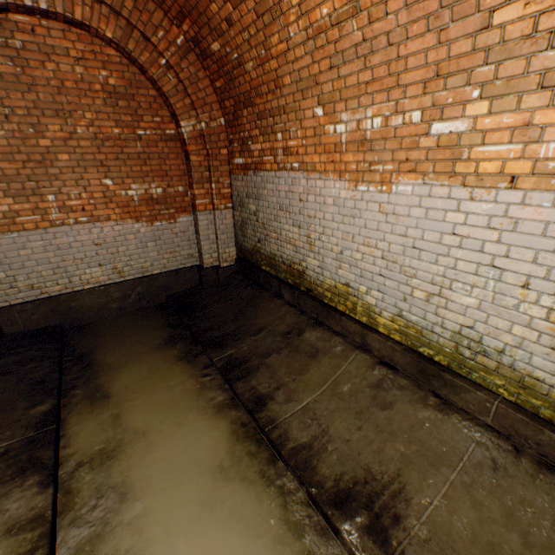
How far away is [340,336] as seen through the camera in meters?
3.43

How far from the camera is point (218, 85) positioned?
167 inches

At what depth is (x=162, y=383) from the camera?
3.41 metres

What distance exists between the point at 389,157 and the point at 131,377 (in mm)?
3836

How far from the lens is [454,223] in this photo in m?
2.20

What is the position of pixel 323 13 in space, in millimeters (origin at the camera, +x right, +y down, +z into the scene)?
(396, -2295, 2412)

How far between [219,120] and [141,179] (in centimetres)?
163

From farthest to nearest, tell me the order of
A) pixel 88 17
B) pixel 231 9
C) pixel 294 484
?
pixel 88 17 > pixel 231 9 > pixel 294 484

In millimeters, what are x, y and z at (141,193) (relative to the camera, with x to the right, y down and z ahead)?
(-2304, -1421, 4711)

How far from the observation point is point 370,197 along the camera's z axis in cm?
277

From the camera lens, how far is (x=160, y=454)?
2.57 m

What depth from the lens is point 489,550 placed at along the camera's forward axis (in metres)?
1.75

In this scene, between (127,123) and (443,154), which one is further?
(127,123)

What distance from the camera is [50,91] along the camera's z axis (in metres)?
3.73

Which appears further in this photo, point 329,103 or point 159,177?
point 159,177

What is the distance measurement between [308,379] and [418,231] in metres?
1.93

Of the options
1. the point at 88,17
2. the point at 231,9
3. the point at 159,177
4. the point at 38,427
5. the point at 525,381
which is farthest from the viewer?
the point at 159,177

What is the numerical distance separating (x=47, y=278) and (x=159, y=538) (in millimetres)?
4050

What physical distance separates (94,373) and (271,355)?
90.9 inches

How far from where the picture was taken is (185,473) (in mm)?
2408

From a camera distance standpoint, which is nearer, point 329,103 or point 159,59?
point 329,103

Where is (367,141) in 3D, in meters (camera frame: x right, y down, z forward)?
(0.85, -1.28, 2.63)

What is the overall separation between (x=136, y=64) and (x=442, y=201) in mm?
4579
